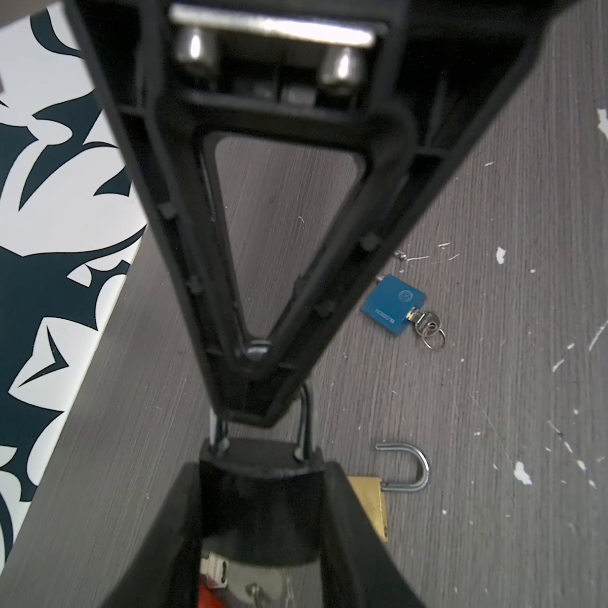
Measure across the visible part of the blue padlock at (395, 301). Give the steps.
Physical size ≈ 3.8 cm
Opposite edges: (380, 324), (408, 283)
Size in the image = √((408 - 380)² + (324 - 283)²) = 50 px
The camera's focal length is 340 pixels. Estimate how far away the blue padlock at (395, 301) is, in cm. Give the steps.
Depth = focal length · physical size / size in the image = 340 · 3.8 / 50 = 25.8 cm
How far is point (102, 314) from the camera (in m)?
0.57
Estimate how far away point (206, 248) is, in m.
0.07
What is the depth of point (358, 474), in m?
0.25
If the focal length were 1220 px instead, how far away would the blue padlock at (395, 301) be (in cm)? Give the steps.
Depth = focal length · physical size / size in the image = 1220 · 3.8 / 50 = 92.7 cm
